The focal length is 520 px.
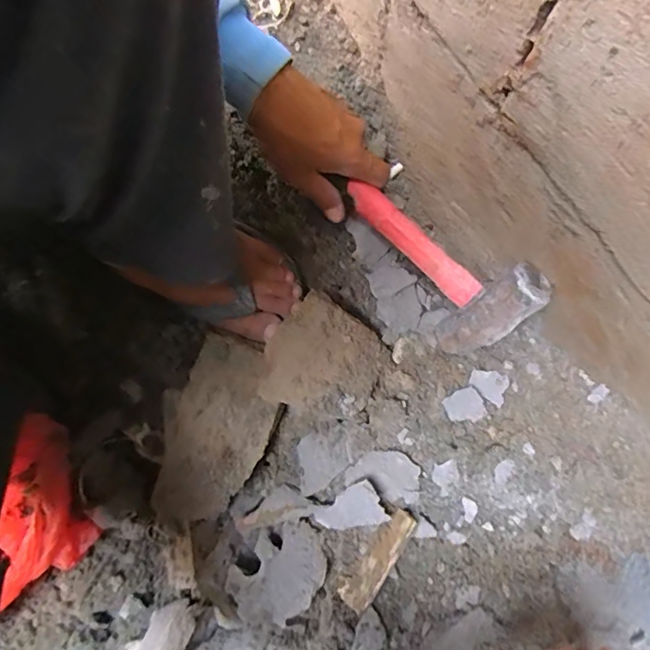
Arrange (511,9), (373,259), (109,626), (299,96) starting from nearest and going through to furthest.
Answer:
1. (511,9)
2. (299,96)
3. (373,259)
4. (109,626)

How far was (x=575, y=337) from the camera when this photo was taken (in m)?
0.450

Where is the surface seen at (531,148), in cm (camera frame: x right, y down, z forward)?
(14.5, -12.3, 35.6)

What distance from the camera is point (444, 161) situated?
482mm

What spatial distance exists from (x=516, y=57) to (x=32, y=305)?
0.536m

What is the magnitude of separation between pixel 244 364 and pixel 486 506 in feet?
0.857

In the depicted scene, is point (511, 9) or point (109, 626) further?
point (109, 626)

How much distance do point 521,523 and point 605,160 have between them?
1.101ft

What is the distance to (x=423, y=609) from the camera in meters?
0.488

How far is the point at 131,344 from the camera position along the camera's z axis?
0.542 metres

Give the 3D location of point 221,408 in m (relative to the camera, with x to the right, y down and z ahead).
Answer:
(-0.101, 0.081, 0.505)

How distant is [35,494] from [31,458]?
0.123ft

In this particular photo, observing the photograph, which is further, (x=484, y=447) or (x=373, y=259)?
(x=373, y=259)

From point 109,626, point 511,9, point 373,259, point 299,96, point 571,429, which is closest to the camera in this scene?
point 511,9

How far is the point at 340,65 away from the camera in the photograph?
0.513 m

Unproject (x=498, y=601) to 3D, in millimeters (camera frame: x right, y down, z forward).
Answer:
(158, 252, 474)

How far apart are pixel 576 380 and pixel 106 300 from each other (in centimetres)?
46.6

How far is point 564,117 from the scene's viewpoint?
310mm

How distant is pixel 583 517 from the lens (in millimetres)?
472

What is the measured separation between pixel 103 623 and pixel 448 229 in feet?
1.890

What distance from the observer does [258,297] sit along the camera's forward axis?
1.681ft

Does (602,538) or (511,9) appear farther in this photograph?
(602,538)

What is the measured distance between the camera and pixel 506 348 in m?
0.497
